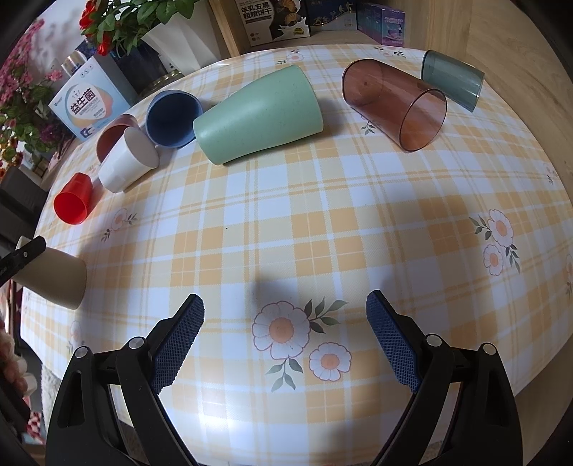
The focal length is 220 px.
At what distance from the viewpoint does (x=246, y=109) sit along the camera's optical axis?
0.156 m

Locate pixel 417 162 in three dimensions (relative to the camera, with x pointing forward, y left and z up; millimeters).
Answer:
(169, -125, 71)

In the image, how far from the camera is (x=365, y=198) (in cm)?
16.4

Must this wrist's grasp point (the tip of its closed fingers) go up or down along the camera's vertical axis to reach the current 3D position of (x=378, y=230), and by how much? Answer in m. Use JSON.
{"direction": "up", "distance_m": 0.042}

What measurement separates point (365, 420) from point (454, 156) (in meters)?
0.246

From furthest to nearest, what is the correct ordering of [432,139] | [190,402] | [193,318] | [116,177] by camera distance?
[116,177], [432,139], [190,402], [193,318]

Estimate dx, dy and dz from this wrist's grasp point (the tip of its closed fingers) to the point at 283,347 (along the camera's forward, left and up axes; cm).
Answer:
(0.3, 0.1, -3.4)

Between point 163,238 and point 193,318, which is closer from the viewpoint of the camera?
point 193,318

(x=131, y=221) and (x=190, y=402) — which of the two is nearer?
(x=190, y=402)

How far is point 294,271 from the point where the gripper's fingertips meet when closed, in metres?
0.028

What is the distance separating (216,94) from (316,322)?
1.134 feet

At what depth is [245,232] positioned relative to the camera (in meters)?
0.172

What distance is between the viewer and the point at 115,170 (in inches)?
7.59

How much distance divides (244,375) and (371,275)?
111 mm

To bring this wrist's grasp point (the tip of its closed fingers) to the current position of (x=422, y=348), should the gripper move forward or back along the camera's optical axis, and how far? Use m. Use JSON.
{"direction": "back", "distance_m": 0.065}

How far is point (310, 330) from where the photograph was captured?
0.134 metres

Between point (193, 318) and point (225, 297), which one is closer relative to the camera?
point (193, 318)

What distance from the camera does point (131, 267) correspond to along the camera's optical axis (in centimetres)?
18.2

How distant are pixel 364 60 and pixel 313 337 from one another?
25.4cm

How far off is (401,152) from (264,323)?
18.9cm

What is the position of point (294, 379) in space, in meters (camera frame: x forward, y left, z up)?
(0.122, -0.007, -0.091)

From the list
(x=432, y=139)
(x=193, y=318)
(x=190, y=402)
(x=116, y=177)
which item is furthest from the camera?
(x=116, y=177)

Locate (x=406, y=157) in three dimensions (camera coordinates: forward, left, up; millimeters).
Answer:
(173, -115, 75)

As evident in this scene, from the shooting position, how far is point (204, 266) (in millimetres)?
166

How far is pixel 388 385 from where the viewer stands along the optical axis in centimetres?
10.8

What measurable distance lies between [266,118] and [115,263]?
0.210 meters

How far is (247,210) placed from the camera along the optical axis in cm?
18.0
